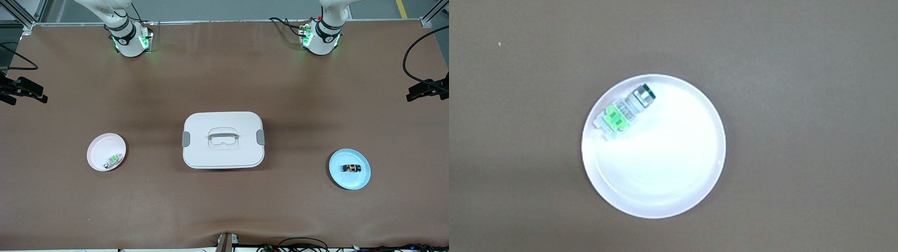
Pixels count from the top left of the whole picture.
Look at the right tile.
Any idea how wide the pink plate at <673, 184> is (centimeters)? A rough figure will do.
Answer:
19 centimeters
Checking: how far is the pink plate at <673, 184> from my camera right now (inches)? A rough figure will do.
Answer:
24 inches
